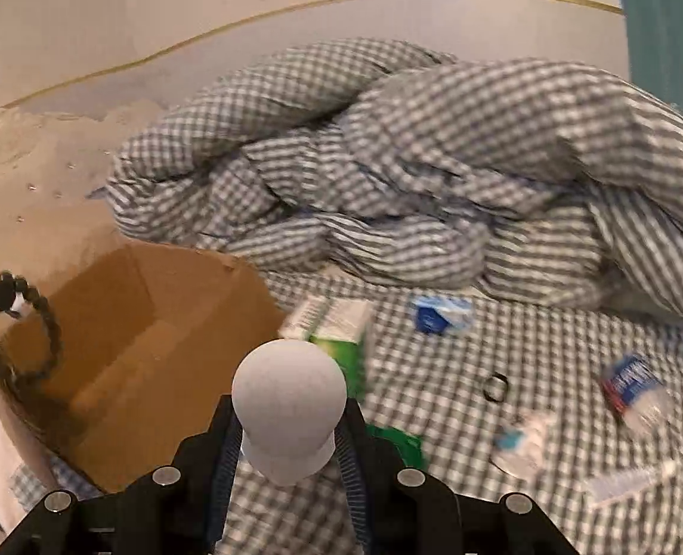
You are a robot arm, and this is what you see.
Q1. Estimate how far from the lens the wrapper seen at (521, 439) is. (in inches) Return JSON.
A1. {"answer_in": 10.9}

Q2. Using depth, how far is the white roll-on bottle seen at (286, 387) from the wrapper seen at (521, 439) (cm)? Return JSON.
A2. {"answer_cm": 26.9}

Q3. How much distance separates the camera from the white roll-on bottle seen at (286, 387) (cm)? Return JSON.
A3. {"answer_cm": 10.8}

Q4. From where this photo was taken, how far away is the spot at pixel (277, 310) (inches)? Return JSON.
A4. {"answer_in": 16.3}

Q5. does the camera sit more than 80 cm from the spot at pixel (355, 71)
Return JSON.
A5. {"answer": false}

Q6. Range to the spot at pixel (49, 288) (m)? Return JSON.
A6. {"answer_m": 0.378}

